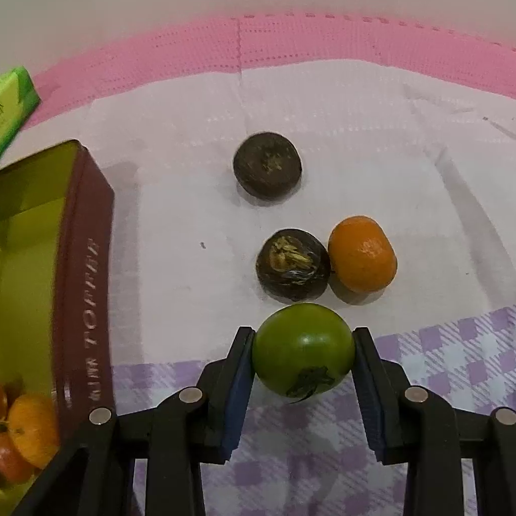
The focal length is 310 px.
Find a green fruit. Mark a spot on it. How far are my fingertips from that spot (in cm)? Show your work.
Where the fingertips would meet: at (303, 337), depth: about 13.1 cm
Green fruit: at (304, 345), depth: about 9.7 cm
Ahead = object depth - fingertip depth = 9.7 - 13.1 = -3.4 cm
Right of the fingertips: about 0.0 cm
Down from the fingertips: about -0.6 cm
Straight-line distance = sqrt(ahead^2 + right^2 + down^2) = sqrt((-3.4)^2 + 0.0^2 + (-0.6)^2) = 3.5 cm
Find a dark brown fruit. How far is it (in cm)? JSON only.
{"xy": [268, 169], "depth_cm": 16.6}
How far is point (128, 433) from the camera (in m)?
0.063
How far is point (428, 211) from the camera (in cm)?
18.6
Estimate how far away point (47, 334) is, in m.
0.135
